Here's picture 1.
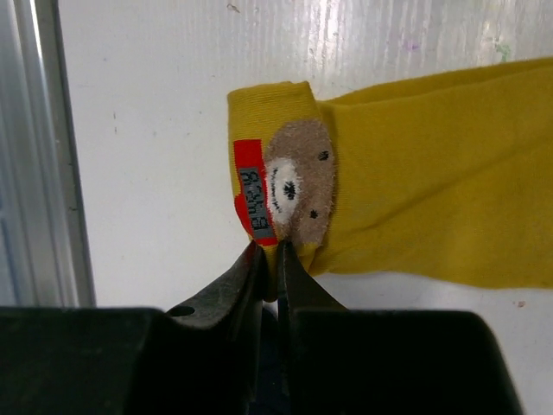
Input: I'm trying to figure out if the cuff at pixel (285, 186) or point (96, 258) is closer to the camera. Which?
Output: The cuff at pixel (285, 186)
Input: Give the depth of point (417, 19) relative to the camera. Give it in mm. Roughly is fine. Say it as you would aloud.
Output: One hundred twenty-three millimetres
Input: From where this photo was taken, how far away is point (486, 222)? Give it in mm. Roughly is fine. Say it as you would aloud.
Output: One hundred twenty-three millimetres
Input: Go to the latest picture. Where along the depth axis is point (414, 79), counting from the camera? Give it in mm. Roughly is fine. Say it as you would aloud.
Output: One hundred twenty-seven millimetres
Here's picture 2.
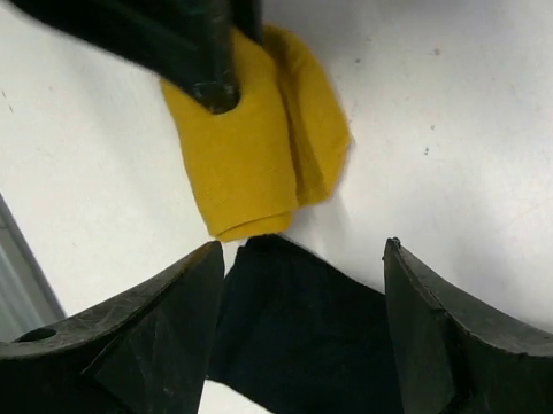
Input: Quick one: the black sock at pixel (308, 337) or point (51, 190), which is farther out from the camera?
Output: Point (51, 190)
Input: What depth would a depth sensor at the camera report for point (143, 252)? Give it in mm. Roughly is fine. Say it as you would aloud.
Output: Two hundred forty millimetres
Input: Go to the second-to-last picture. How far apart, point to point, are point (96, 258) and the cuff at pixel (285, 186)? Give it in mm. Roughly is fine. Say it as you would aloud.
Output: One hundred fifty-seven millimetres
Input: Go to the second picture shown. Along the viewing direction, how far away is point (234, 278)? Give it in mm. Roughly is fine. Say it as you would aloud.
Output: Two hundred three millimetres
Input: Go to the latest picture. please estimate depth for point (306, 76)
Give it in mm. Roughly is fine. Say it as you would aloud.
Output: One hundred eighty-three millimetres
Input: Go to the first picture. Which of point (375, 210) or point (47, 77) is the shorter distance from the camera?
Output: Point (375, 210)
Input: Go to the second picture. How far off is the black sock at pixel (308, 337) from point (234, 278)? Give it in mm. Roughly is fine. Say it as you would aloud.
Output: Forty-seven millimetres
